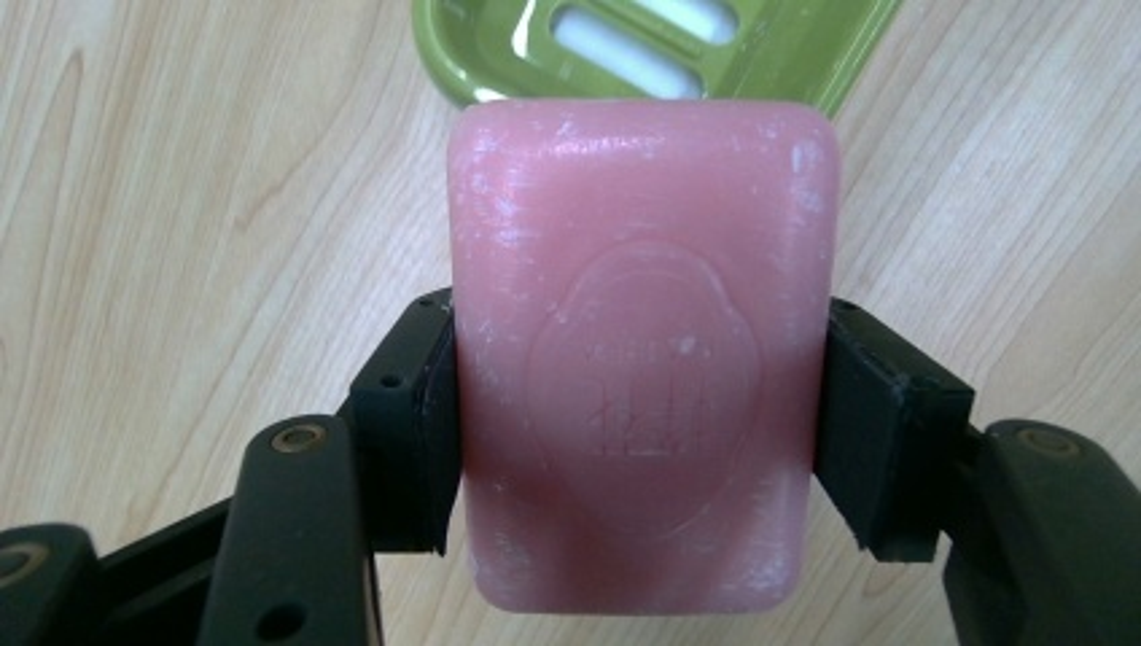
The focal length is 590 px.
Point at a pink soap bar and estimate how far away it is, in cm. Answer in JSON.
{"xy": [644, 208], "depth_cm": 7.4}
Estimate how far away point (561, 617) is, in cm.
19.4
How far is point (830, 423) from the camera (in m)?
0.085
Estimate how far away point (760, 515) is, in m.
0.084
